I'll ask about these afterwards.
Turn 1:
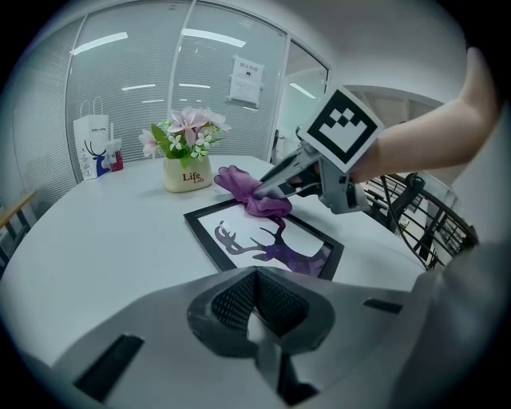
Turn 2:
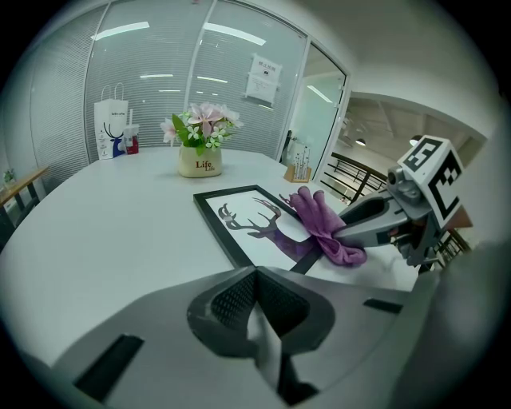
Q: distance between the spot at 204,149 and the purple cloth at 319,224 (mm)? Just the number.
259

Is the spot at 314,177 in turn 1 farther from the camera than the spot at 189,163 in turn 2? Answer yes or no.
no

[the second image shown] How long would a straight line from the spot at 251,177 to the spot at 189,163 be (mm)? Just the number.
185

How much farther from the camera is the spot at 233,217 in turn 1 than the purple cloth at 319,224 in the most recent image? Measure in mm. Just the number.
33

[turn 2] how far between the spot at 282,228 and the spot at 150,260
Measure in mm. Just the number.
177

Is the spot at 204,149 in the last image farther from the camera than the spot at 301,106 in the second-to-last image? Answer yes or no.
no

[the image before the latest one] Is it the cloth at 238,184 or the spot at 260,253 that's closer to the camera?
spot at 260,253

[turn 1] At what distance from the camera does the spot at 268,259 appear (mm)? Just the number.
131

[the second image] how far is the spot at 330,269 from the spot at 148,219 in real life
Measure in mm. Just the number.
266

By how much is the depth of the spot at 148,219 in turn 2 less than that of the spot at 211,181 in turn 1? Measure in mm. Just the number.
165

